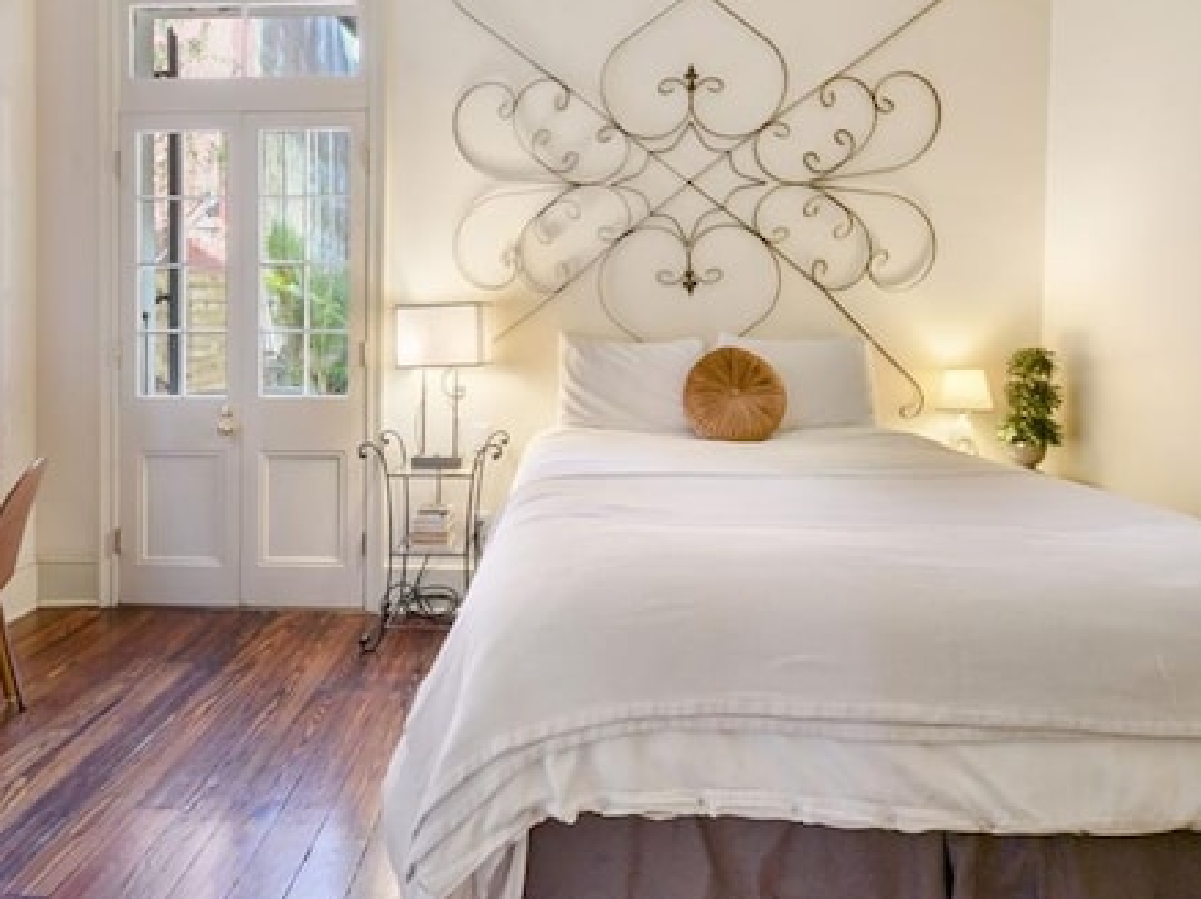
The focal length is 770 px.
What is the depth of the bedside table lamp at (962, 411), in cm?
300.0
